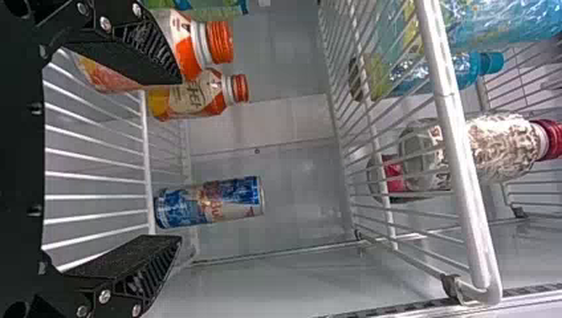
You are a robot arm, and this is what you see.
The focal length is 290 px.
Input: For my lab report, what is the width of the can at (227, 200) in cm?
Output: 4.9
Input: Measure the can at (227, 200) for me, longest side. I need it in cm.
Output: 13.0
